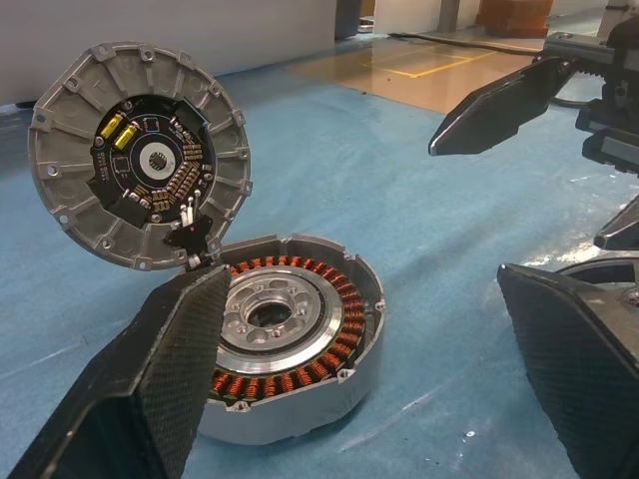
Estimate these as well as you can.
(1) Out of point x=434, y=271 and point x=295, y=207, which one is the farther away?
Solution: Point x=295, y=207
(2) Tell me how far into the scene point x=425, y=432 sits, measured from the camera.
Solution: 142 millimetres
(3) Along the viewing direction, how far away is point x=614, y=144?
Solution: 166 millimetres
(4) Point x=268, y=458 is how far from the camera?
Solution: 137 millimetres
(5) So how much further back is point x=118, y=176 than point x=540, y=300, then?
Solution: 70 millimetres
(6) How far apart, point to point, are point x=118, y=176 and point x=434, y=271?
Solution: 160 millimetres
